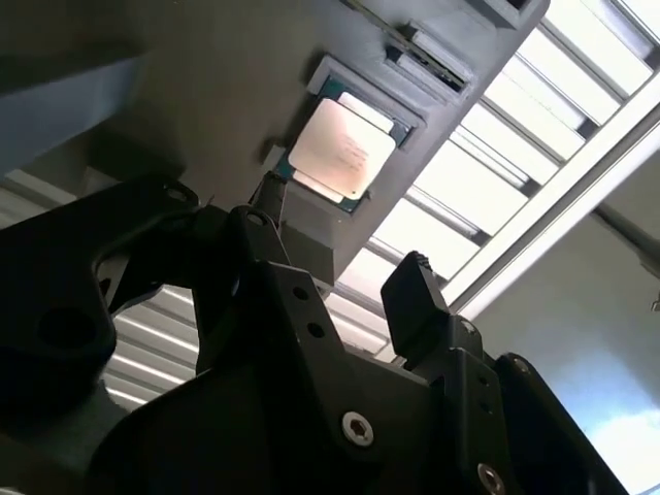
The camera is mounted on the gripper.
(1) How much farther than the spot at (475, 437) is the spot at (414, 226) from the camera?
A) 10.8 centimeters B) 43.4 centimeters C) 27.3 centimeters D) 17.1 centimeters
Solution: D) 17.1 centimeters
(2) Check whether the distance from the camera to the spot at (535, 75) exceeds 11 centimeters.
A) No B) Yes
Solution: B) Yes
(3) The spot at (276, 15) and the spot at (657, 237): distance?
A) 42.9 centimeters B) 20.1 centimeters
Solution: A) 42.9 centimeters
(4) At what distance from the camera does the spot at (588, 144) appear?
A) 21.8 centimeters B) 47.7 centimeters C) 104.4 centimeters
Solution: A) 21.8 centimeters
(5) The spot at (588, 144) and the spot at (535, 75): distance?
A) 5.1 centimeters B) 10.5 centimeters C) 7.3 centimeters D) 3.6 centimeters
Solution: A) 5.1 centimeters
